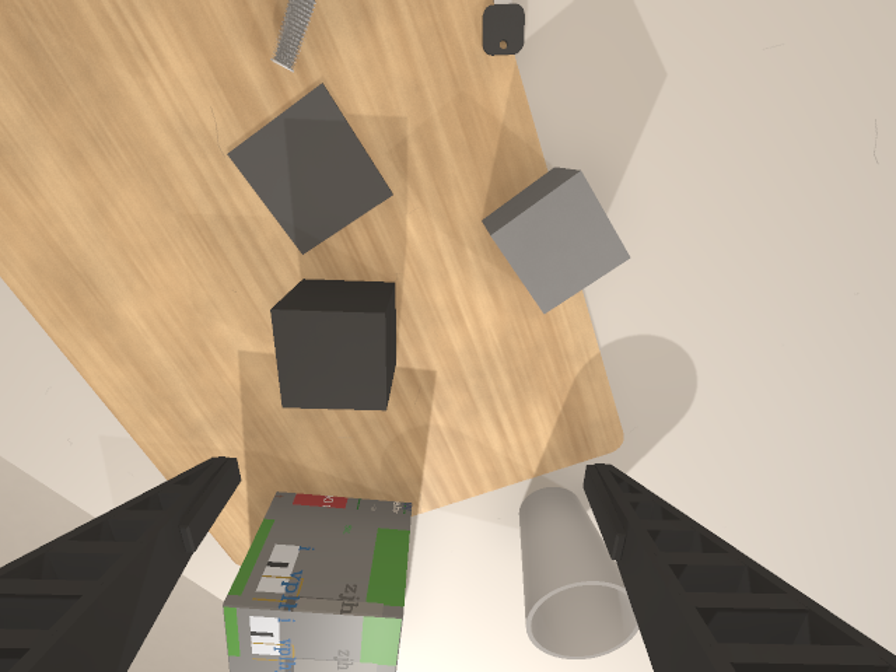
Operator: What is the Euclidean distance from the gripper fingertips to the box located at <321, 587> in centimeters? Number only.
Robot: 19.0
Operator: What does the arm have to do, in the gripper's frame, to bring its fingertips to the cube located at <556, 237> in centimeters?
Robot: 6.1 right, 4.7 up, 11.3 forward
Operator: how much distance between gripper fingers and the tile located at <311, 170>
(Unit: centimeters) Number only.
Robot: 18.6
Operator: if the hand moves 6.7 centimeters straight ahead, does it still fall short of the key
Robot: yep
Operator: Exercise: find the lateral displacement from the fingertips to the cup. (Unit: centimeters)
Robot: 8.1 right
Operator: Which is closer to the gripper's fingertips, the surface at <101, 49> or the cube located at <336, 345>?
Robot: cube located at <336, 345>
